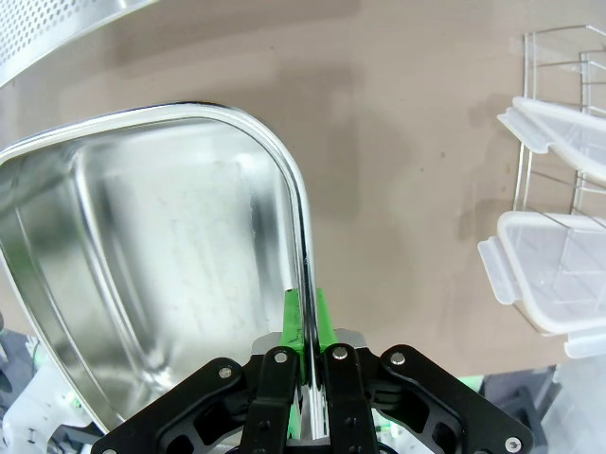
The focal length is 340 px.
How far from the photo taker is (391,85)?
0.985ft

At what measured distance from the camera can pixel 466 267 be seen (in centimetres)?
36.1

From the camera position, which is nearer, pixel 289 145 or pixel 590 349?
pixel 590 349

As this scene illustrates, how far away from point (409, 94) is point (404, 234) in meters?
0.143

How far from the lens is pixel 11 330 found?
1.481 ft

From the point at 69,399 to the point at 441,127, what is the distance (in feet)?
2.781

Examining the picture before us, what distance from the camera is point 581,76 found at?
271 millimetres

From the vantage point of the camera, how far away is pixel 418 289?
0.373 meters

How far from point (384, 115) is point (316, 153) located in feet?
0.249

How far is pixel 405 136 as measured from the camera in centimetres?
31.7

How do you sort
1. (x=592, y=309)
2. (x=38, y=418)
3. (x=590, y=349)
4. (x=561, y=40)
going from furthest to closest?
(x=38, y=418)
(x=561, y=40)
(x=592, y=309)
(x=590, y=349)

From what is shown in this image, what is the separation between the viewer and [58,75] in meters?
0.302

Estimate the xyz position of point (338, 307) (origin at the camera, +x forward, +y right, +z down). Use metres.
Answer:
(0.386, 0.040, 0.084)

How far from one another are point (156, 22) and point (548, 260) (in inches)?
17.92

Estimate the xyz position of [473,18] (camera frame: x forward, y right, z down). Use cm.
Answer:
(26.8, 17.1, -21.7)

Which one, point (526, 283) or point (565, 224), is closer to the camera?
point (526, 283)

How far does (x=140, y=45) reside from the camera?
29.3 cm

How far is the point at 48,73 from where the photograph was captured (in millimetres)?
301

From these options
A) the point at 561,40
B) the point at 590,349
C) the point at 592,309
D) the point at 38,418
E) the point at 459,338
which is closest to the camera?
the point at 590,349

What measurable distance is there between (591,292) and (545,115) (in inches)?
7.08

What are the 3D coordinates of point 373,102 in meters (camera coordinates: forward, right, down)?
(0.307, 0.067, -0.125)

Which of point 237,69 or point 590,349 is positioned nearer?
point 590,349

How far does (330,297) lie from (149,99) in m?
0.291
